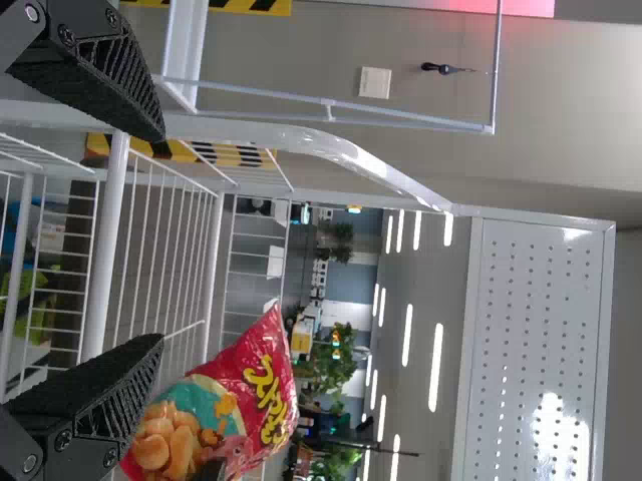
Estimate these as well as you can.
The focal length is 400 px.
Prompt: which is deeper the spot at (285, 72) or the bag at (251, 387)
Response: The spot at (285, 72).

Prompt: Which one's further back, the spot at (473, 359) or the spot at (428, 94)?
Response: The spot at (428, 94).

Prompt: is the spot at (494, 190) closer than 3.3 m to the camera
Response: Yes.

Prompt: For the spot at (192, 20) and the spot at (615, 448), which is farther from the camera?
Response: The spot at (615, 448).

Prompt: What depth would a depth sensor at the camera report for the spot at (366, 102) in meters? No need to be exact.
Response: Roughly 1.6 m.

